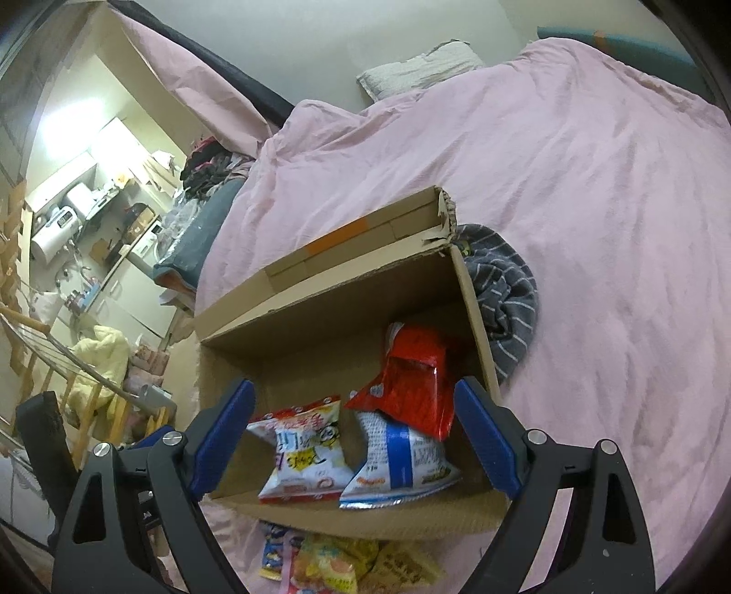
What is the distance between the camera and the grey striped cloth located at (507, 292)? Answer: 23.9 cm
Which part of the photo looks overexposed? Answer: The bright light at the upper left
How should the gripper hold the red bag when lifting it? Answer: Gently, without crushing or tearing it
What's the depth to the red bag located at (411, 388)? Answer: 19.9 cm
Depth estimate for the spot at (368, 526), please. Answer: 15.3 cm
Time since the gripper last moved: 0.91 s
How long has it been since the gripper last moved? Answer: It has been 0.91 s since the gripper last moved.
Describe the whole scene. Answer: An open cardboard box sits on a wrinkled pink bedspread, with a red bag and two other packets inside it. A grey striped cloth lies beside the box, and more colourful packets lie in front of it. Two gripper fingers with blue pads reach in from the bottom, and a cluttered room is visible in the background at the left.
